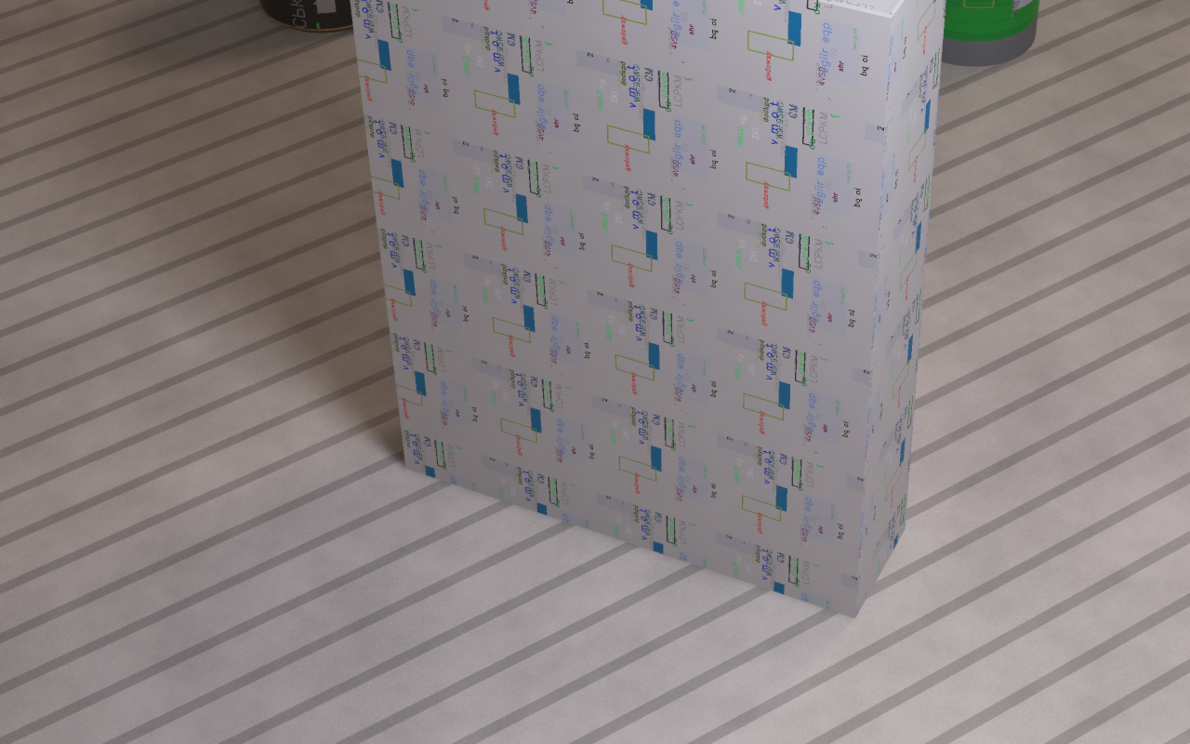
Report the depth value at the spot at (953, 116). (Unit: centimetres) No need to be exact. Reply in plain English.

Maybe 115 cm.

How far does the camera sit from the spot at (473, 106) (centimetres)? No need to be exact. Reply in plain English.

Depth: 83 cm.

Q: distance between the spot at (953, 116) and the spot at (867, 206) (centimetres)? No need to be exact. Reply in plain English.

Estimated: 39 cm.

